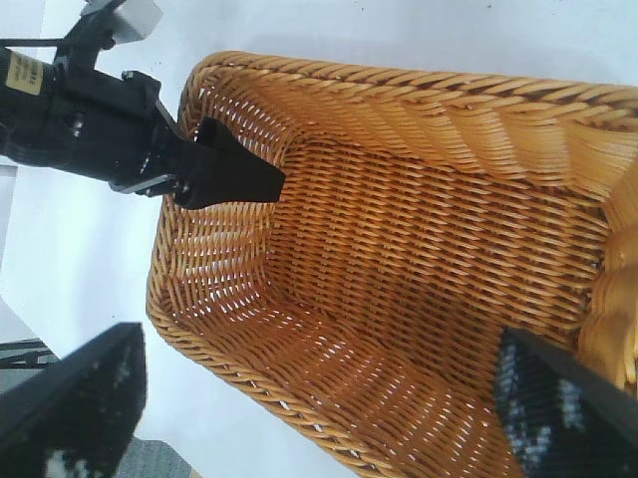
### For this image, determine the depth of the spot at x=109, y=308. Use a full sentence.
Measured from the camera, the spot at x=109, y=308 is 504 millimetres away.

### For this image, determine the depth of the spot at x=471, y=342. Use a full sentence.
Measured from the camera, the spot at x=471, y=342 is 294 millimetres away.

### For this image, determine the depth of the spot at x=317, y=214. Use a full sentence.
Measured from the camera, the spot at x=317, y=214 is 359 millimetres away.

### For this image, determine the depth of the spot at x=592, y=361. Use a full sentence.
Measured from the camera, the spot at x=592, y=361 is 234 millimetres away.

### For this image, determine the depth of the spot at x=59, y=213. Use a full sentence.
Measured from the camera, the spot at x=59, y=213 is 567 millimetres away.

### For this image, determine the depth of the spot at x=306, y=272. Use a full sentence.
Measured from the camera, the spot at x=306, y=272 is 362 millimetres away.

